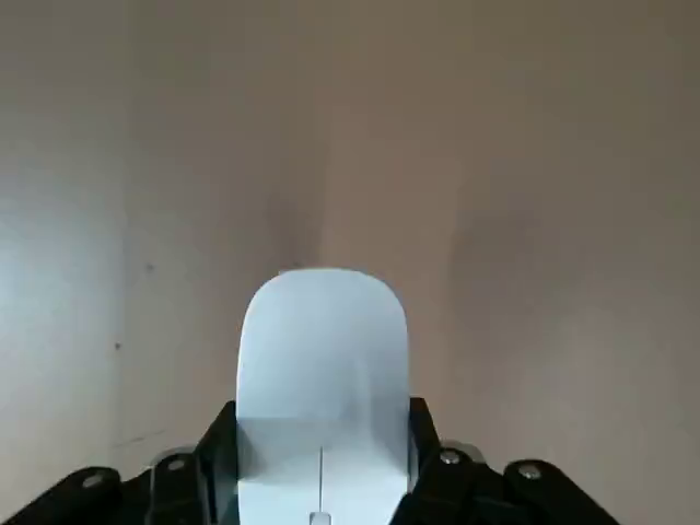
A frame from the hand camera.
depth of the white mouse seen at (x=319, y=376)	0.142 meters
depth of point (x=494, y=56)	0.234 meters
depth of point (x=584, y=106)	0.234 meters
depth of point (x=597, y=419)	0.252 meters
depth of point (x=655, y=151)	0.234 meters
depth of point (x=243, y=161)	0.248 meters
